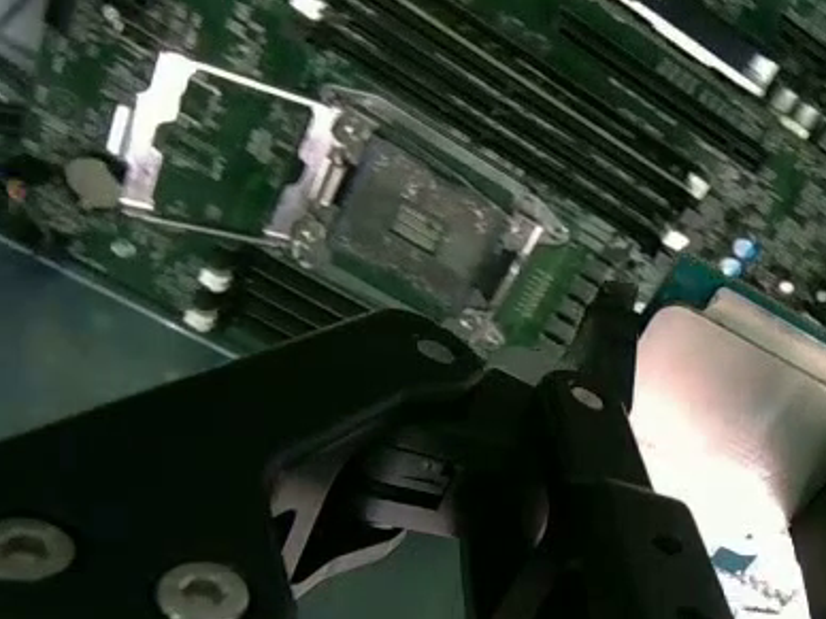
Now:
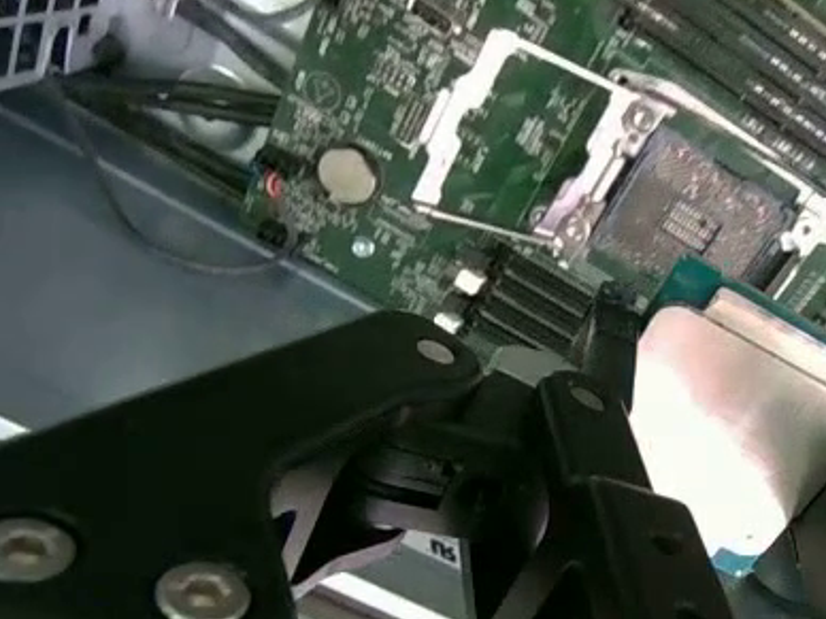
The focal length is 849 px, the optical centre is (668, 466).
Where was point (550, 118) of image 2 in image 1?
[274, 129]
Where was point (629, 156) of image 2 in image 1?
[350, 164]
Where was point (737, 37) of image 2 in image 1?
[430, 55]
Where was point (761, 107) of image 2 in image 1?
[461, 118]
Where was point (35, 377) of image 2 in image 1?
out of view
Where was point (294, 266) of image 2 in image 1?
[58, 265]
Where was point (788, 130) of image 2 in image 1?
[489, 140]
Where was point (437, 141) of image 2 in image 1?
[133, 152]
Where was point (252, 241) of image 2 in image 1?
[13, 241]
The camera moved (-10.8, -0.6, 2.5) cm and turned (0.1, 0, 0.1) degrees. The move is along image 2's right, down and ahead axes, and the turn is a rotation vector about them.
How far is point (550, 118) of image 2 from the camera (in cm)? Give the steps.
Match in image 1: (274, 129)
Lens distortion: small
With the camera's turn undone = (274, 129) rotated by (-0.1, 0, -0.1) degrees = (274, 131)
Shift in x = 274 - 550 = -276 px
Pixels from centre = 274 - 668 = -394 px
Depth = (focal length * move right - pixels from centre * move ahead) / shift = (849 * (-10.8) - (-394) * 2.5) / (-276) = (-9169.2 - (-985)) / (-276) = -8184.2 / (-276) = 29.7 cm
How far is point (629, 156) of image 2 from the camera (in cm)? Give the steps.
Match in image 1: (350, 164)
Lens distortion: small
With the camera's turn undone = (350, 164) rotated by (-0.1, 0, -0.1) degrees = (350, 166)
Shift in x = 350 - 629 = -279 px
Pixels from centre = 350 - 668 = -318 px
Depth = (focal length * move right - pixels from centre * move ahead) / shift = (849 * (-10.8) - (-318) * 2.5) / (-279) = (-9169.2 - (-795)) / (-279) = -8374.2 / (-279) = 30.0 cm
